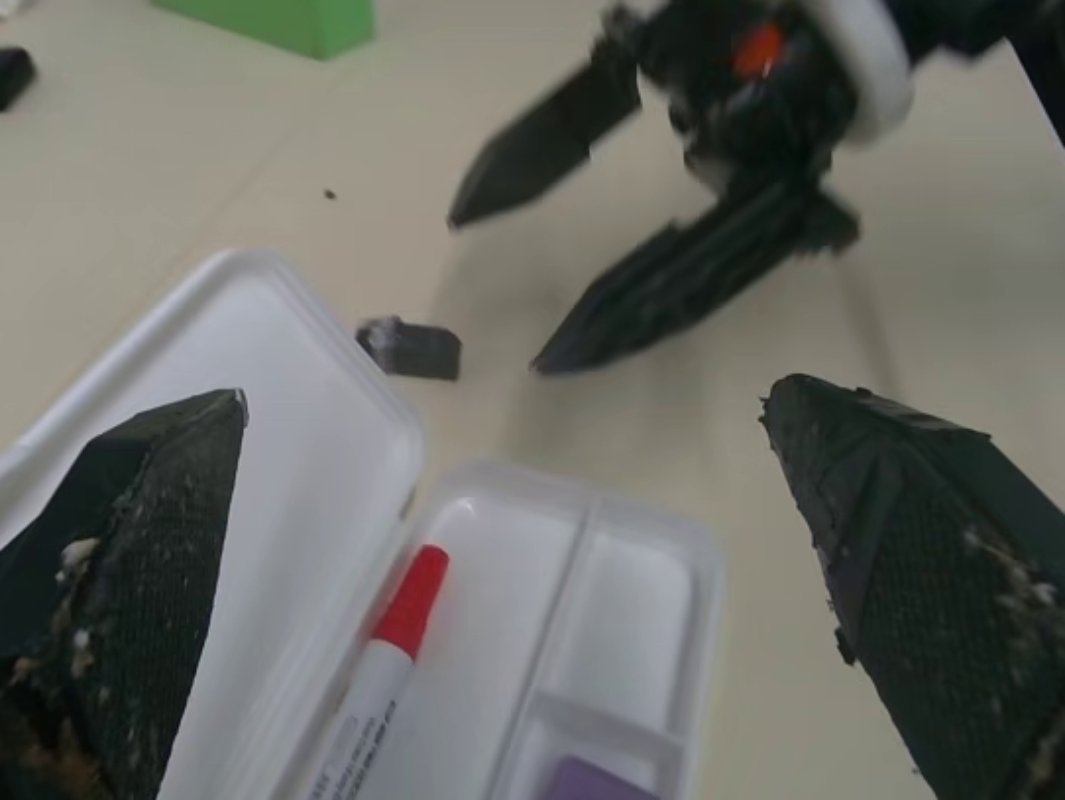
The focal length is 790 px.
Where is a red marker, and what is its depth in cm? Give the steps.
Pixel: (354, 738)
Edge pixels: (355, 673), (397, 693)
Apparent span = sqrt((397 - 355)^2 + (693 - 673)^2) = 47 px
True span ≈ 1.2 cm
Depth = focal length * true span / apparent span = 790 * 1.2 / 47 = 20.2 cm
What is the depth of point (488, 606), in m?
0.217
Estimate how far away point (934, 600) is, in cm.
6.9
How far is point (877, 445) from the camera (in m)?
0.078
